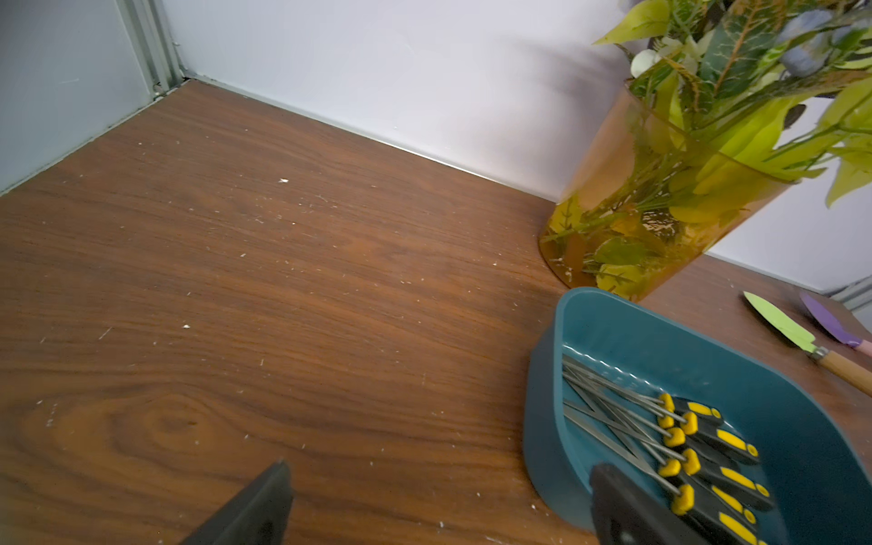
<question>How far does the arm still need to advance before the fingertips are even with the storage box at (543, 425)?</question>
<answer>About 69 millimetres</answer>
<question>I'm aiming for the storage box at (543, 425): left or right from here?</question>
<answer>Right</answer>
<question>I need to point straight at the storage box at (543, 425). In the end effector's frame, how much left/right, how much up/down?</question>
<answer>65 millimetres right, 61 millimetres down</answer>
